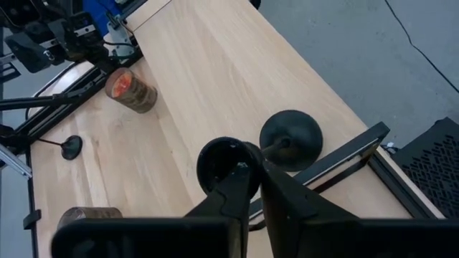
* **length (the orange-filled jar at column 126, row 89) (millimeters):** 116
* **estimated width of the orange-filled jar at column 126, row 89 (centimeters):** 6.6
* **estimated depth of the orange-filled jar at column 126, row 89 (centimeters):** 49.6
